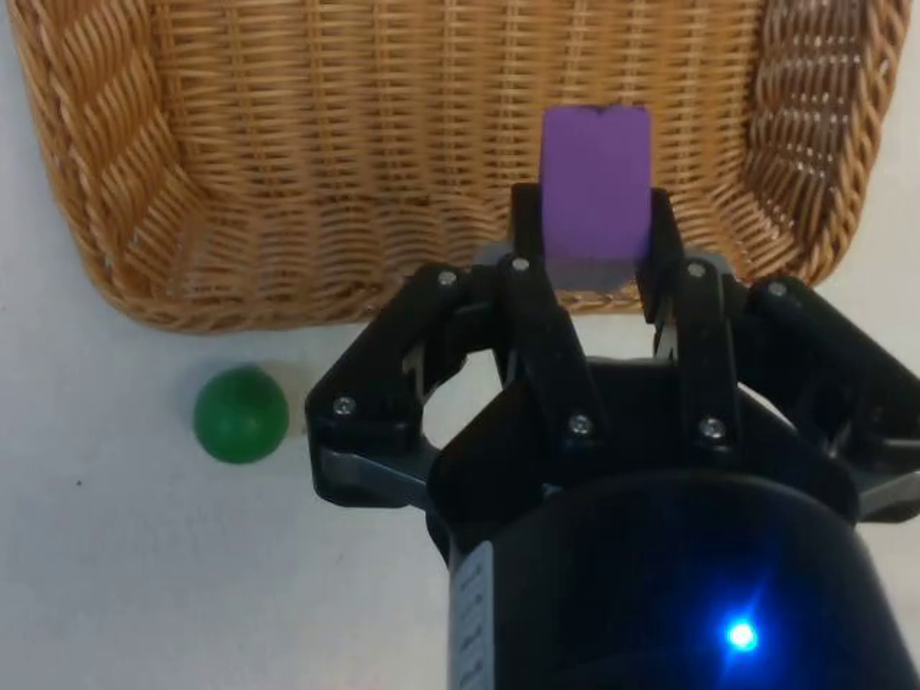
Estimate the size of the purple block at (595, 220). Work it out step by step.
Actual size ≈ 4.4 cm
Endpoints: (595, 107), (595, 288)
Apparent size = 288 - 107 = 181 px
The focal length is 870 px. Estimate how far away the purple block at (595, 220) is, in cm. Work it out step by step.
Distance = focal length * actual size / apparent size = 870 * 4.4 / 181 = 21.1 cm
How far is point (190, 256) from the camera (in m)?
0.346
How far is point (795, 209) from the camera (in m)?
0.355
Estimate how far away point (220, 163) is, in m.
0.353
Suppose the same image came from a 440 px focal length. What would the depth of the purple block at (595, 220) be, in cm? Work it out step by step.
Distance = focal length * actual size / apparent size = 440 * 4.4 / 181 = 10.7 cm
